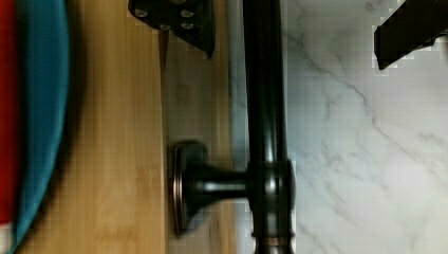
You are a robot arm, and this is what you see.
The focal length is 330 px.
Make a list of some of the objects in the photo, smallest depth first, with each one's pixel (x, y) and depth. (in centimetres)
1. red object: [8, 59]; 14.9 cm
2. blue plate: [43, 24]; 15.2 cm
3. black metal rail: [267, 183]; 17.8 cm

